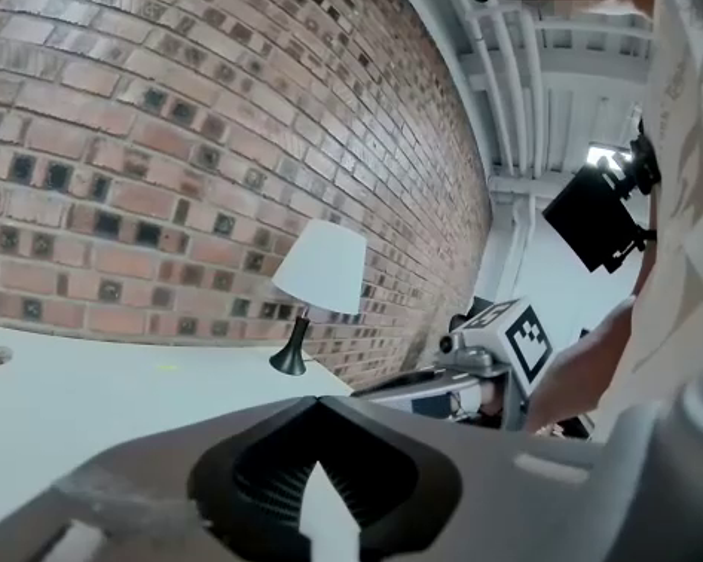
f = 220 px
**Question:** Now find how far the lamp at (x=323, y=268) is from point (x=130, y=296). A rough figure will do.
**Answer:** 386 millimetres

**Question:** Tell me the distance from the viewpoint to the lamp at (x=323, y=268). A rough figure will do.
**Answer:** 445 millimetres

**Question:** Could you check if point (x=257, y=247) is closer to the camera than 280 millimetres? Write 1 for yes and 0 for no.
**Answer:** 0

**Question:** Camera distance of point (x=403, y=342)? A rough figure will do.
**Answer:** 1315 millimetres

